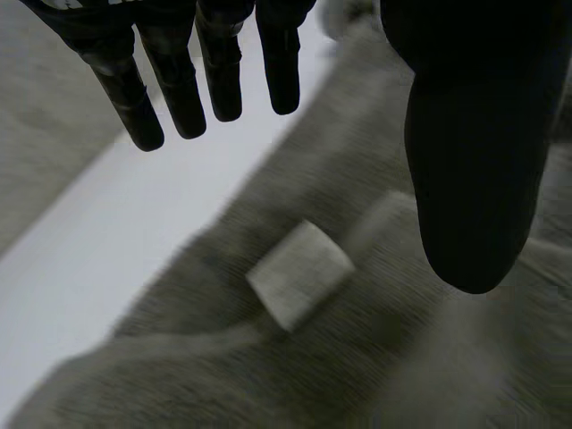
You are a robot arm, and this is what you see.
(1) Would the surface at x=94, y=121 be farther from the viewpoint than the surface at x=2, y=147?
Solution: yep
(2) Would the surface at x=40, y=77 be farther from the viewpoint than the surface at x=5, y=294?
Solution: yep
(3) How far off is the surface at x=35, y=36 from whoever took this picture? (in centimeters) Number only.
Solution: 54.8
